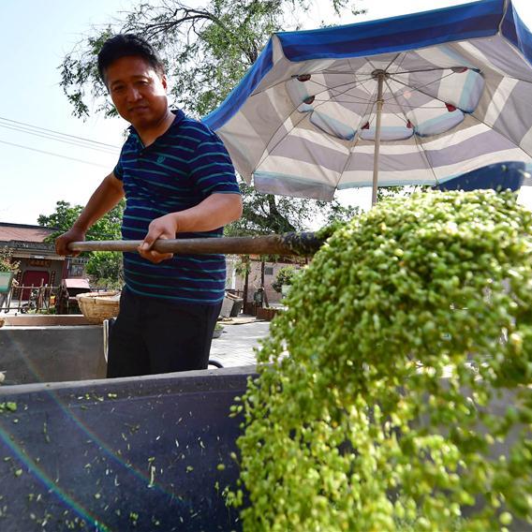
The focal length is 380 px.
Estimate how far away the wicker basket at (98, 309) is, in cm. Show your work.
Edges: (76, 300), (119, 300)
True span: about 33.9 cm
Apparent span = 119 - 76 = 43 px
Depth = focal length * true span / apparent span = 380 * 33.9 / 43 = 299.6 cm
